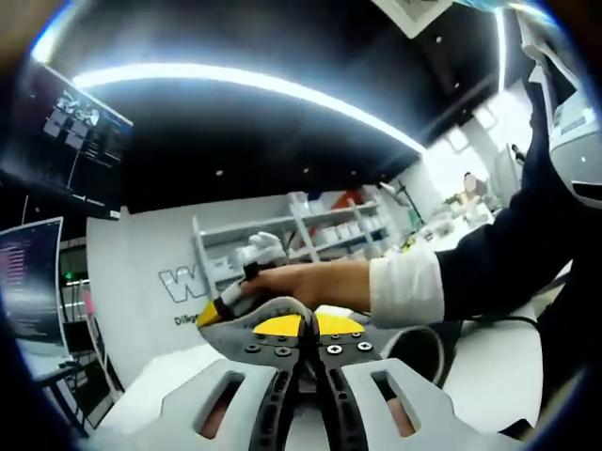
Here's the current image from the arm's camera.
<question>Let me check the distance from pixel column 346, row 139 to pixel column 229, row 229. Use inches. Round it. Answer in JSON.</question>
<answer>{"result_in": 98}</answer>
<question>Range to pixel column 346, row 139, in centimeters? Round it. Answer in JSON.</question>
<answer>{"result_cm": 328}</answer>
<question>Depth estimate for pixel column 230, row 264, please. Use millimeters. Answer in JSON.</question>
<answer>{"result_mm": 2441}</answer>
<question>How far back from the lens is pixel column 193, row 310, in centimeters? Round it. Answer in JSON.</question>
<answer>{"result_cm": 218}</answer>
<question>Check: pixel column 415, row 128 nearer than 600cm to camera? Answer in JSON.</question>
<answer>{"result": true}</answer>
